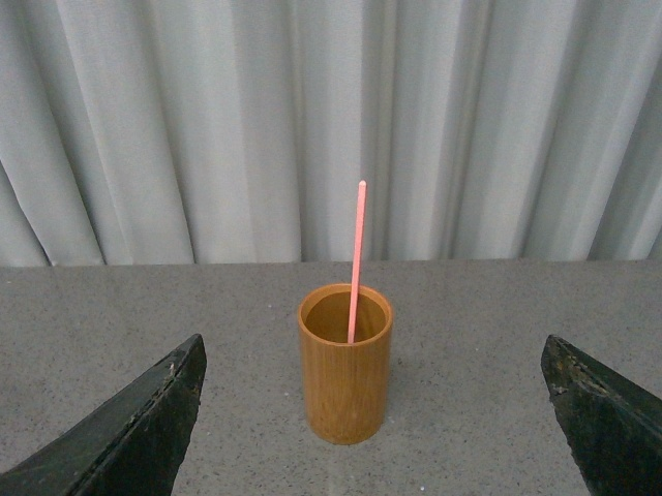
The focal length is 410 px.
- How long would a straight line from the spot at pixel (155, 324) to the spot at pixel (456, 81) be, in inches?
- ~19.7 in.
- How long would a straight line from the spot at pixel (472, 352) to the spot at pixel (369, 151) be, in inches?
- ~11.8 in.
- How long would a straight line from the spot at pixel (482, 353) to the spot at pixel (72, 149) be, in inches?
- ~23.8 in.
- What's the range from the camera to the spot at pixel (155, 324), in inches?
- ~20.6 in.
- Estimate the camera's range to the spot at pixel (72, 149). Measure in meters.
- ~0.569 m.
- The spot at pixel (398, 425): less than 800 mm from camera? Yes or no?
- Yes.
